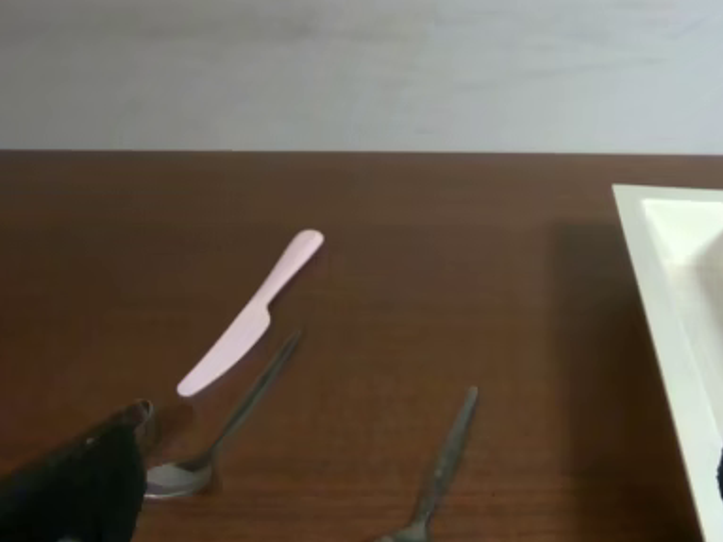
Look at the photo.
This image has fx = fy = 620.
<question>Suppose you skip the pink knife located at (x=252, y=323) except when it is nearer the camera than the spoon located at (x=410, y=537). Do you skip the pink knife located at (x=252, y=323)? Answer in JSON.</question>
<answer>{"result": "yes"}</answer>
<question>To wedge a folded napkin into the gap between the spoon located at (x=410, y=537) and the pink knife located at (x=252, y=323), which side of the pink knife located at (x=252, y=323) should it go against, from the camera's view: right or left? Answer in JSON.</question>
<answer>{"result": "right"}</answer>
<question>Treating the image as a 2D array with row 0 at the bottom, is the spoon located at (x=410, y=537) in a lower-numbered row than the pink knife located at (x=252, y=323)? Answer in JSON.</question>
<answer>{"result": "yes"}</answer>
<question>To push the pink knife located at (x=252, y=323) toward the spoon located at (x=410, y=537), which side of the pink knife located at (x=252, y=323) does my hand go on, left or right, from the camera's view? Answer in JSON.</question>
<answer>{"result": "left"}</answer>
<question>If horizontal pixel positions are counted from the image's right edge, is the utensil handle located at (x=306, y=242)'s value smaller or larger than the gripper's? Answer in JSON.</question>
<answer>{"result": "larger"}</answer>
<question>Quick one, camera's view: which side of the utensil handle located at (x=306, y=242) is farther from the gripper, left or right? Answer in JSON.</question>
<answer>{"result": "left"}</answer>
